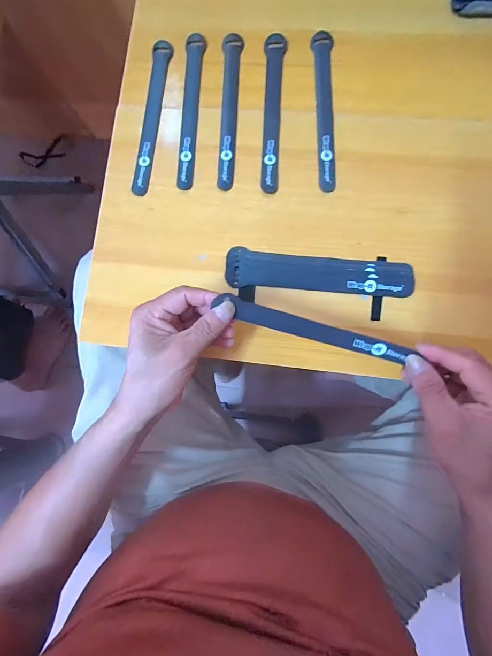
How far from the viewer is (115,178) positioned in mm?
373

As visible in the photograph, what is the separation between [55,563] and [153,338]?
0.718 ft

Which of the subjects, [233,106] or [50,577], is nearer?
[50,577]

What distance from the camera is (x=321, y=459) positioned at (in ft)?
1.398

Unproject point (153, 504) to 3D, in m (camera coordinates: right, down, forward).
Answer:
(-0.108, 0.205, 0.357)

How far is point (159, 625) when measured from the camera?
213 millimetres

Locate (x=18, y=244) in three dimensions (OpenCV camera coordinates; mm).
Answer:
(-524, -193, 711)

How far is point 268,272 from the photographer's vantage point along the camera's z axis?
1.145 ft

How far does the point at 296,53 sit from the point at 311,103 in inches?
2.67

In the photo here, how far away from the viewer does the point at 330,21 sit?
0.392 m

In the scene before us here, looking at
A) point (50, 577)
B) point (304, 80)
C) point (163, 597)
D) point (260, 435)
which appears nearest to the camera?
point (163, 597)

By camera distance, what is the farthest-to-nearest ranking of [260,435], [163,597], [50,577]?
[260,435] > [50,577] > [163,597]

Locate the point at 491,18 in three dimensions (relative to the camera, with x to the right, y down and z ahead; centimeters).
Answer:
(29.5, -37.0, 36.9)

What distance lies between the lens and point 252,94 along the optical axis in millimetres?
372

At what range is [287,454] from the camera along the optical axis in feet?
1.432

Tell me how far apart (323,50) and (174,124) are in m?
0.198

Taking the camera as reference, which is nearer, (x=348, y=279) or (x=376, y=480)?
(x=348, y=279)

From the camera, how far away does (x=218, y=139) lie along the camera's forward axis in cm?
37.1

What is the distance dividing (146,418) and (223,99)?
378 mm

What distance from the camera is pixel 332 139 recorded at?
35.7cm

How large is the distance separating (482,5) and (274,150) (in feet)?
0.915

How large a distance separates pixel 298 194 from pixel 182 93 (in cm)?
19.8

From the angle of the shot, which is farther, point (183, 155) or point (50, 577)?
point (183, 155)
